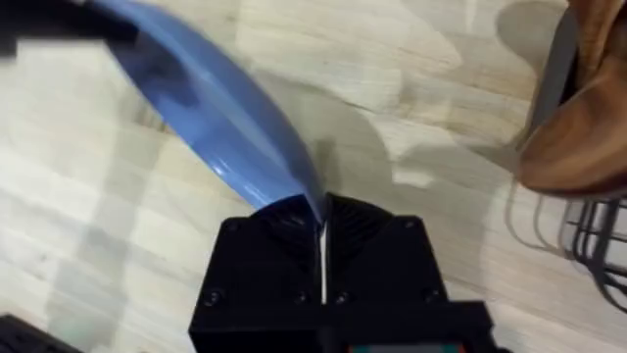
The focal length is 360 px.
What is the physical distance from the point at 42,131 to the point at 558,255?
1.770 feet

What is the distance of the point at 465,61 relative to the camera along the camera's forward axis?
286 millimetres

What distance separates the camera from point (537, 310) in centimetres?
28.7

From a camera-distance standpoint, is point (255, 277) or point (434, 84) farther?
point (434, 84)

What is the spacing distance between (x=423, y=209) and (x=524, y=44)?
14.8cm

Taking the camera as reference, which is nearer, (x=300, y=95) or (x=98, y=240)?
(x=300, y=95)

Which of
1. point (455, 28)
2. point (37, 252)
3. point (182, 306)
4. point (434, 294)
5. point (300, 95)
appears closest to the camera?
point (434, 294)

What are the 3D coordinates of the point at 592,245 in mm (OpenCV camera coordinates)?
(205, 56, 271)

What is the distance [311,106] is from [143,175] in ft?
0.66

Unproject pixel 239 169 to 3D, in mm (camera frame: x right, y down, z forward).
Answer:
(-48, -1, 221)

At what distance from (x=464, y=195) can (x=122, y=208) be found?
0.35 meters

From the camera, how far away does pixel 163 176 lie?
38.0 cm

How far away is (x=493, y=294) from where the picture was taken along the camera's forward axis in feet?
0.97

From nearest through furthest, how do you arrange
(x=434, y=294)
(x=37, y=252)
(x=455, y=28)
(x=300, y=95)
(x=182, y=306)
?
(x=434, y=294) < (x=455, y=28) < (x=300, y=95) < (x=182, y=306) < (x=37, y=252)

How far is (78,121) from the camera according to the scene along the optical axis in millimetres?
407

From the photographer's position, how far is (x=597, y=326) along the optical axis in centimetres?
27.6

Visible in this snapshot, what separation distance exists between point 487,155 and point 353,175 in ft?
0.36

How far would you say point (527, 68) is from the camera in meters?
0.27

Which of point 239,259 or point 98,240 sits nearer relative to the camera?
point 239,259

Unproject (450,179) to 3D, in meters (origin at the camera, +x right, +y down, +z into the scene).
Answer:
(0.108, 0.008, 0.297)

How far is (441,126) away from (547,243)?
121mm

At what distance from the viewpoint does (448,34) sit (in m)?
0.29

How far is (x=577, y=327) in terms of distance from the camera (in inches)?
11.01
